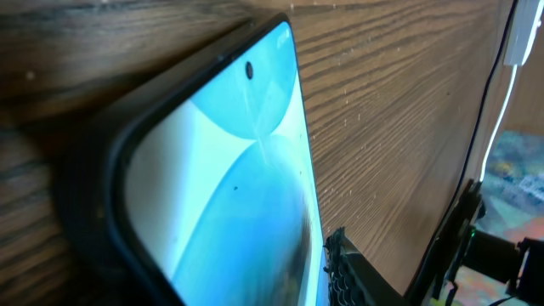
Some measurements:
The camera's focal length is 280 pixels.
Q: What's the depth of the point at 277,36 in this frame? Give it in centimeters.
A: 8 cm
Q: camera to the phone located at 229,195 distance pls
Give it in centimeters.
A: 7 cm
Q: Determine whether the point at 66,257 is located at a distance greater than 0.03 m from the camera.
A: yes
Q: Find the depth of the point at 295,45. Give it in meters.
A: 0.09 m
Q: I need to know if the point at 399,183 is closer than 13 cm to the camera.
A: no
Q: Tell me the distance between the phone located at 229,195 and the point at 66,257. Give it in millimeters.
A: 38 mm
